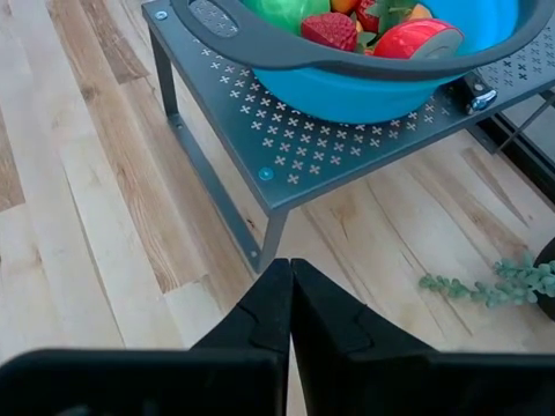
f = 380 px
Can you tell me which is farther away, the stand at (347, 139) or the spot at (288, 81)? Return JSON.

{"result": "stand at (347, 139)"}

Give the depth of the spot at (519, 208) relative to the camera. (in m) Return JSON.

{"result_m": 0.41}

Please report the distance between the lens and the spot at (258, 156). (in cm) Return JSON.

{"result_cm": 24}

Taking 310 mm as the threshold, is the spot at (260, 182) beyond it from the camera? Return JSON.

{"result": false}

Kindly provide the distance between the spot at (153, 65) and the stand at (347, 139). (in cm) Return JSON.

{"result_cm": 32}

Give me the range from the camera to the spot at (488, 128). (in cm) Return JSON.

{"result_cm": 45}

